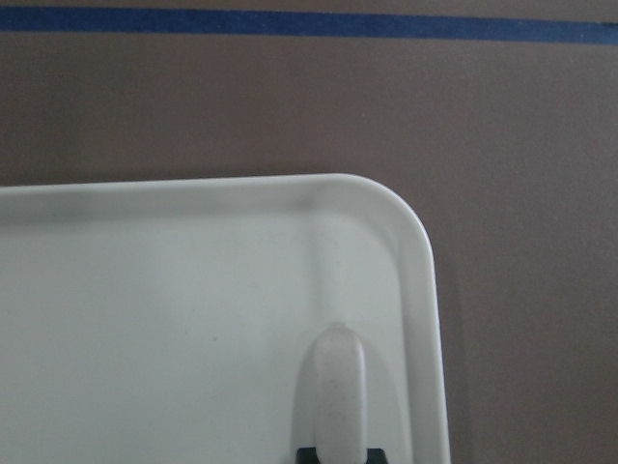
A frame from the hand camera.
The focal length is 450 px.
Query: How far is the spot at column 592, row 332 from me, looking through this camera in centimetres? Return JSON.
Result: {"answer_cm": 18}
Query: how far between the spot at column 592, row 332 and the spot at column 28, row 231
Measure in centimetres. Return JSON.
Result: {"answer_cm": 22}
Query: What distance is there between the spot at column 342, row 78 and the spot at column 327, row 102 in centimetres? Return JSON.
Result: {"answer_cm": 1}
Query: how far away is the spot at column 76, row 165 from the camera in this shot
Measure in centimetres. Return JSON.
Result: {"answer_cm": 16}
